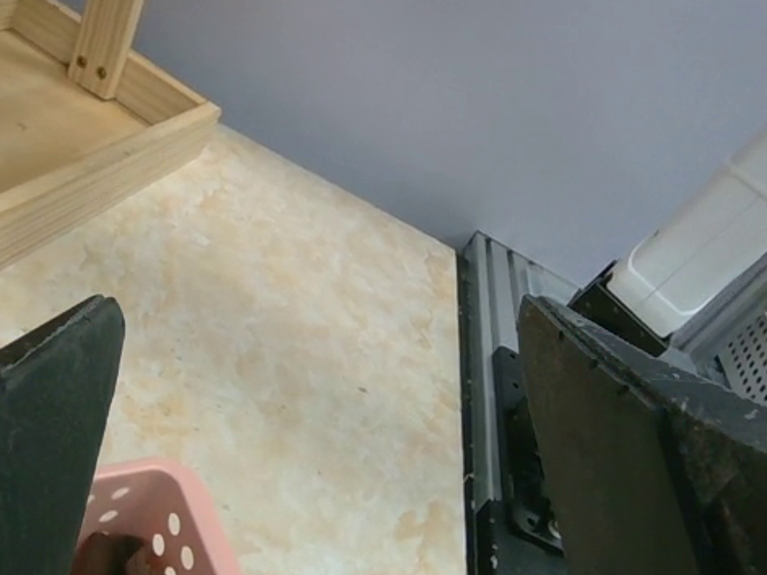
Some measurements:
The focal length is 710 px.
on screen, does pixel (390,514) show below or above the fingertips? below
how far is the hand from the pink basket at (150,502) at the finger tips approx 184 mm
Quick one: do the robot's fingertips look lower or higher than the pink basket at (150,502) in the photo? higher
